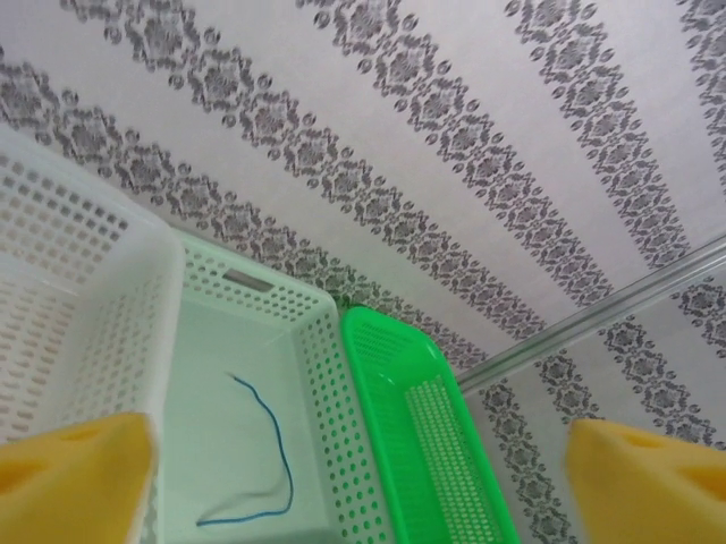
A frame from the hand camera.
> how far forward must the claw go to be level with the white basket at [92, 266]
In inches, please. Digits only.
11.4
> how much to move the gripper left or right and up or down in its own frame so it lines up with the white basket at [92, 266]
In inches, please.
left 9.4 / down 3.8
